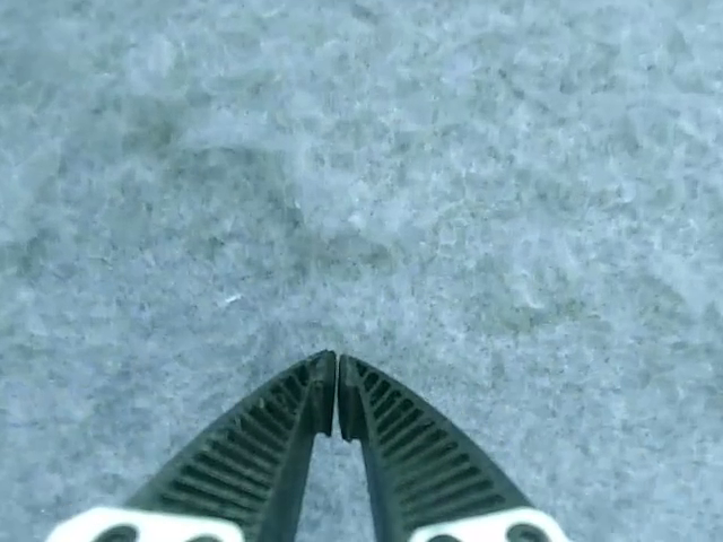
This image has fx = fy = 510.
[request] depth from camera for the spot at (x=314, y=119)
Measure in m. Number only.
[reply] 0.165
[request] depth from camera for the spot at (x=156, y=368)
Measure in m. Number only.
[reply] 0.145
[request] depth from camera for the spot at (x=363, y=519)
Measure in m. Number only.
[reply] 0.134
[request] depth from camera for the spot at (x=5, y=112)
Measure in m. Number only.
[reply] 0.168
